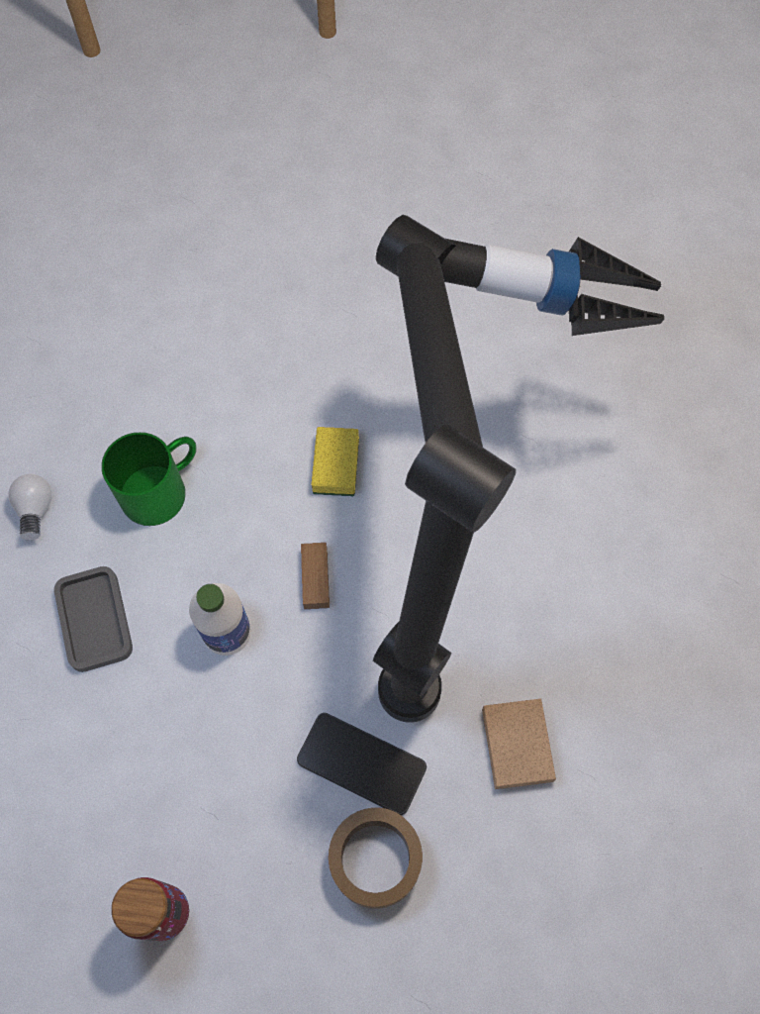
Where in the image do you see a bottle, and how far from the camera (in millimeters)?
[220,619], 1218 millimeters

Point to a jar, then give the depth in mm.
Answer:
(149, 909), 1077 mm

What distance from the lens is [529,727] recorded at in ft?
4.123

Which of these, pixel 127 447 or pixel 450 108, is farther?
pixel 450 108

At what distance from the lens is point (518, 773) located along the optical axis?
1236 mm

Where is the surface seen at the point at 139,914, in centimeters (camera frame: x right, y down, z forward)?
(-24.3, 41.1, 107.5)

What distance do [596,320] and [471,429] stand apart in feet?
1.151

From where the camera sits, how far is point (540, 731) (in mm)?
1255

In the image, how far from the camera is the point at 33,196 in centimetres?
159.6

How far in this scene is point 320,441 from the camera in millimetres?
1399

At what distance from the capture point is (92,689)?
1.302m

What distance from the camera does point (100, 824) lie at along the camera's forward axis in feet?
4.068

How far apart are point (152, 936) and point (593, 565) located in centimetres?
67.9

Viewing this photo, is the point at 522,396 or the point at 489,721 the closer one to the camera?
the point at 489,721

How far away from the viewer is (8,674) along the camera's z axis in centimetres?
131.0

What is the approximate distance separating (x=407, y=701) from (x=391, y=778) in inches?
3.65

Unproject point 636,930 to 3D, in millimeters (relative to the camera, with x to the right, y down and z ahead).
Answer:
(287, 473, 1191)

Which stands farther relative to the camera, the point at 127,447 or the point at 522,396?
the point at 522,396

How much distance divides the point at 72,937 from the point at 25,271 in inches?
35.85
